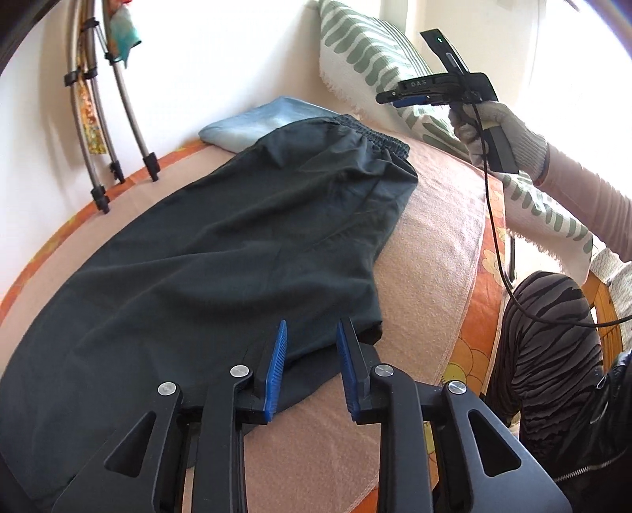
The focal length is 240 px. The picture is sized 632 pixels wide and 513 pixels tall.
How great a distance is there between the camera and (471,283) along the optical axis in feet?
0.745

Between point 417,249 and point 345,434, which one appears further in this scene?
point 417,249

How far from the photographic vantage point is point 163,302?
177 mm

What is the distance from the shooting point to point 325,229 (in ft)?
0.806

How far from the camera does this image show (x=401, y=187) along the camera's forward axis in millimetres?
301

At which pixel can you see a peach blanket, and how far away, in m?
[435, 237], 0.271 m

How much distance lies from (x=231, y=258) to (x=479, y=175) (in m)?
0.533

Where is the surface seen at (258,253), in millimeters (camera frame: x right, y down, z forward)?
(-48, -9, 218)

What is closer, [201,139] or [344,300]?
[344,300]

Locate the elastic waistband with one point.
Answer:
(371, 134)

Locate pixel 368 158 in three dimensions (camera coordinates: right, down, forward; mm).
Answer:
(80, -146, 312)

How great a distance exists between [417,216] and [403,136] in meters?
0.362

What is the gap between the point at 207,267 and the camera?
0.657 feet

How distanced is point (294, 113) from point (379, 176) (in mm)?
294

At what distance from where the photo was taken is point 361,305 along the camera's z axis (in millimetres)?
192

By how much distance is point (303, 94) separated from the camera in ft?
1.768

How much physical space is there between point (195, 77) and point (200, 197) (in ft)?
0.945

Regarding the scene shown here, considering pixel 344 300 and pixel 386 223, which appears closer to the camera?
pixel 344 300

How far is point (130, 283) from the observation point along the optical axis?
0.189 meters
